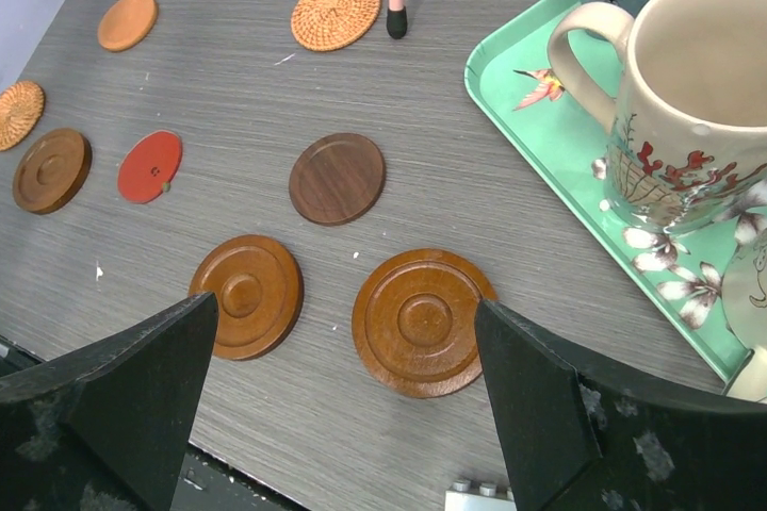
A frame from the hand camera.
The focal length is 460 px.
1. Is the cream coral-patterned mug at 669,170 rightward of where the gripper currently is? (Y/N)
Y
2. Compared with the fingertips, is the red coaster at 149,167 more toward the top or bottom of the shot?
top
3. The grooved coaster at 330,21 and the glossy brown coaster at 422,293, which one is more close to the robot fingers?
glossy brown coaster
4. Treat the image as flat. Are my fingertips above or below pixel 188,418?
above
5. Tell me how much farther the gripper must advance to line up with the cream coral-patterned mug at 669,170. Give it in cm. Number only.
9.9
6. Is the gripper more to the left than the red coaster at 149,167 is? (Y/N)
N
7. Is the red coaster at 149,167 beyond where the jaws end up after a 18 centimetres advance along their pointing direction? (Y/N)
Y
